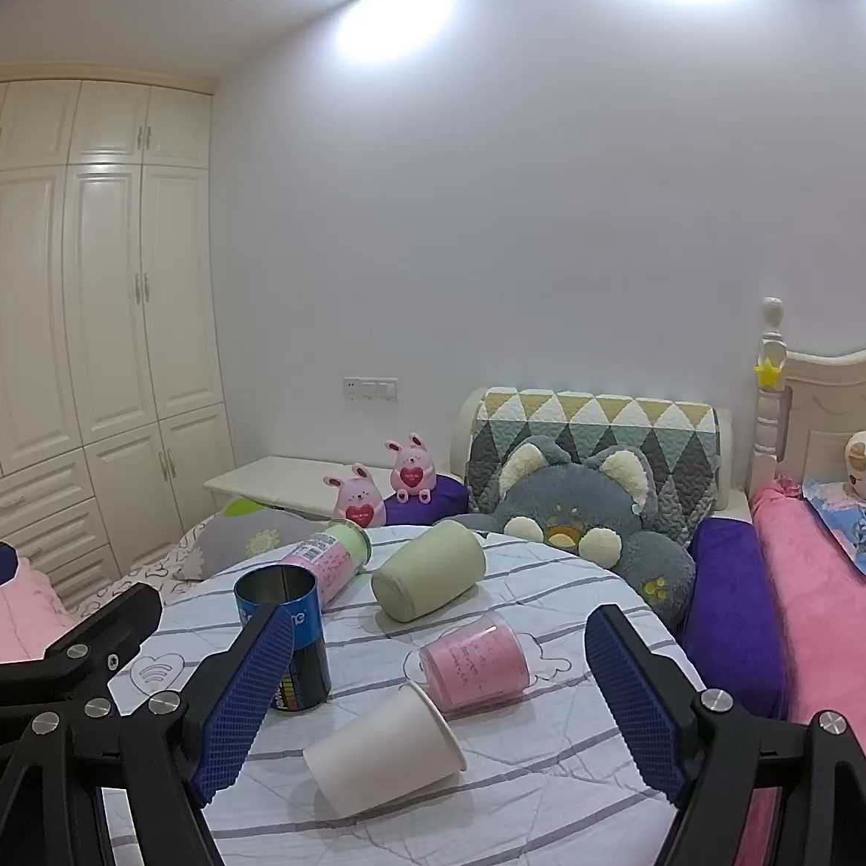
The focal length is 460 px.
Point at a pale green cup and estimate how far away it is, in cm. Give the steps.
Position in the image: (430, 580)
Edges: (379, 604), (478, 540)
Apparent size = sqrt((478 - 379)^2 + (604 - 540)^2) = 118 px
True size: about 11.6 cm
Depth = focal length * true size / apparent size = 460 * 11.6 / 118 = 45.2 cm
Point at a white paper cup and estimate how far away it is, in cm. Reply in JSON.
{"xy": [382, 747], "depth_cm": 23.3}
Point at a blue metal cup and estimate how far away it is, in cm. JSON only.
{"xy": [308, 630], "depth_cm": 30.8}
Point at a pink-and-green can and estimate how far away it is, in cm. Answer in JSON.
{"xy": [330, 562], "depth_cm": 45.4}
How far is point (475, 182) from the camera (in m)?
1.106
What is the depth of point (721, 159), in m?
0.756
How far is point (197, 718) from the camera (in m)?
0.072
